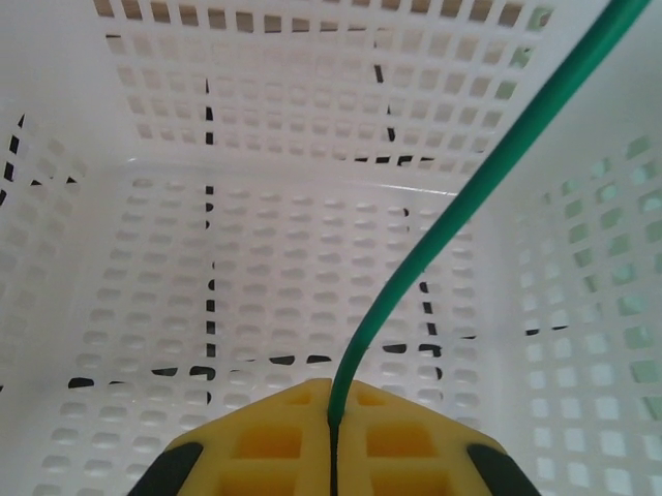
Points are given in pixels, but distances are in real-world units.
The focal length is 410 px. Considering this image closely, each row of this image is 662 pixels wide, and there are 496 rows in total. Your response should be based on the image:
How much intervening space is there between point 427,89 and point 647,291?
0.108 m

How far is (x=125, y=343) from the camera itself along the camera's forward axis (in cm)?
17.3

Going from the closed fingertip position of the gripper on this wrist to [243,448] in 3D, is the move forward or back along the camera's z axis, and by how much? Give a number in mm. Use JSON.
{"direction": "back", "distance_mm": 23}

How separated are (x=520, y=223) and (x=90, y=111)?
0.199 meters

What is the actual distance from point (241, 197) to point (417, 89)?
96 mm

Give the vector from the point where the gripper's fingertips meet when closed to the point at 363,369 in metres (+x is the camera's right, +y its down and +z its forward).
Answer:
(0.013, 0.017, 0.082)

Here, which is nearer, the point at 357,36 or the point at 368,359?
the point at 357,36

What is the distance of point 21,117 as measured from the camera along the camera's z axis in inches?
6.31

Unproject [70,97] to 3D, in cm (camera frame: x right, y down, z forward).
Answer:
(-10.9, -6.5, 17.1)

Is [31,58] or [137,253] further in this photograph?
[137,253]

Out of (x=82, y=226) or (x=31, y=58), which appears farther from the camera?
(x=82, y=226)

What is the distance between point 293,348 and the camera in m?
0.177

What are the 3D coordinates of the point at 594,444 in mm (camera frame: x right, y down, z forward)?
(90, 66, 137)

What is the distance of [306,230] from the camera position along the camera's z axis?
199mm

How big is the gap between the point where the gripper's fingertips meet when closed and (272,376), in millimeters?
85

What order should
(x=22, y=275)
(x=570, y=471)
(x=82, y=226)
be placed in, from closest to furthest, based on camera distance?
1. (x=570, y=471)
2. (x=22, y=275)
3. (x=82, y=226)

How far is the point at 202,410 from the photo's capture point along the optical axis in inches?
6.52

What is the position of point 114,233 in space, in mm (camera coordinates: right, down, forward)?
(-101, -8, 191)

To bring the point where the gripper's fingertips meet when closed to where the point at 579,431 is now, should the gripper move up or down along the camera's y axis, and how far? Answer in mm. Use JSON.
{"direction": "down", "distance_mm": 30}

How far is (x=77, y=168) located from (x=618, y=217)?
0.745 ft

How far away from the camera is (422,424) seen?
70 millimetres

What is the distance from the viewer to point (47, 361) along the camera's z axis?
16.8 centimetres

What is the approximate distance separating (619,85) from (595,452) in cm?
12.7

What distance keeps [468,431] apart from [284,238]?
0.462 ft

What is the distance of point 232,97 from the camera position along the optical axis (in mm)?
178

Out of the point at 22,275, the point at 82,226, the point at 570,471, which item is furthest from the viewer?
the point at 82,226

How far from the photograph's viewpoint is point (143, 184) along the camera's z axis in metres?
0.201
